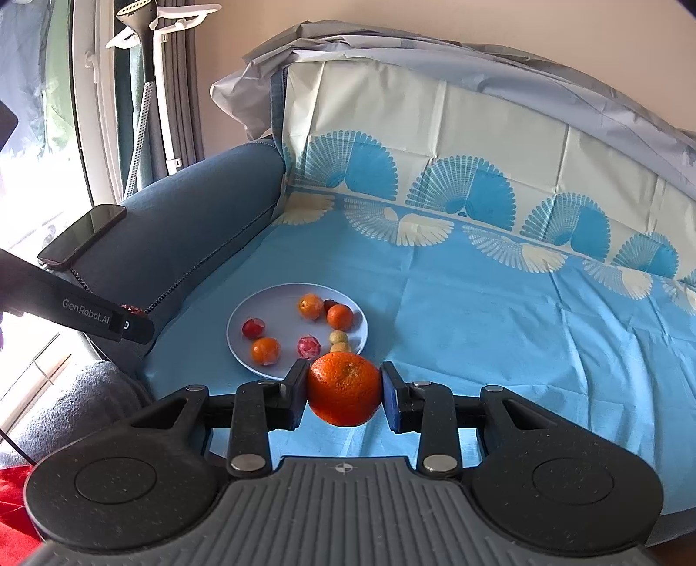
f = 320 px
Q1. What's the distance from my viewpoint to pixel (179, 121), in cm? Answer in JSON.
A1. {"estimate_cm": 89.3}

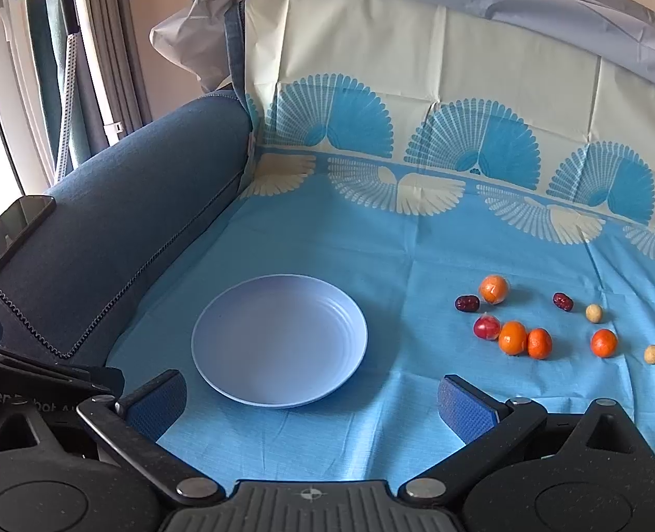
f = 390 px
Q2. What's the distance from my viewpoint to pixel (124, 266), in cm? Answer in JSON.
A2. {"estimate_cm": 45.3}

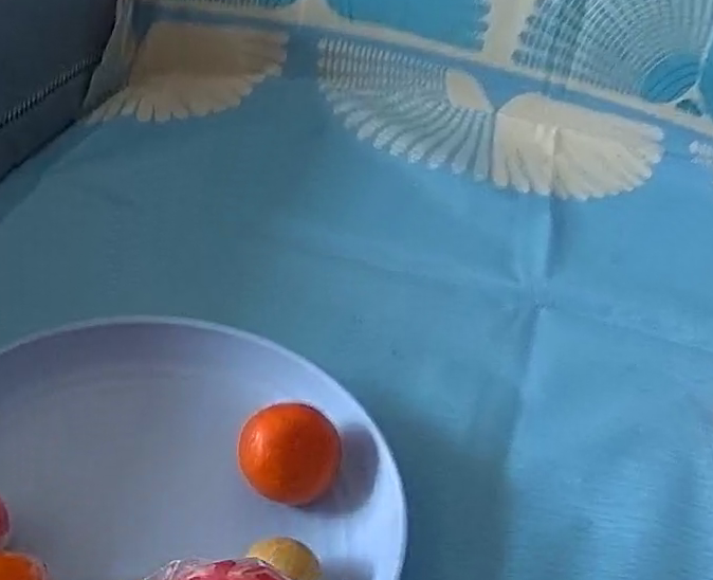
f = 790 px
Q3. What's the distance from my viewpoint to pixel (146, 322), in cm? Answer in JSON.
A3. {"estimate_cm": 32.9}

